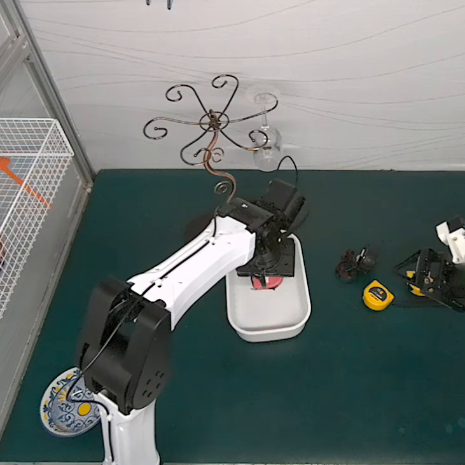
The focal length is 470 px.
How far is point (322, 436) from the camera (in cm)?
82.5
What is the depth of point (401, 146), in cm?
120.6
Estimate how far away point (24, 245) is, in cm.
67.4
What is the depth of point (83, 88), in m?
1.047
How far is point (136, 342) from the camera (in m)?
0.483
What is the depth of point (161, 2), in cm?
74.5
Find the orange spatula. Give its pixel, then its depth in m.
(0, 163), 0.793 m
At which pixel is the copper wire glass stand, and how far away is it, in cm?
(216, 124), 88.3 cm
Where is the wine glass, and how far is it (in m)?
(268, 145), 0.971 m
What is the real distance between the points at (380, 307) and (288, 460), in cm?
34.5
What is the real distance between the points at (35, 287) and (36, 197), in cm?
41.1
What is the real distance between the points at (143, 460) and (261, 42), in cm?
78.7
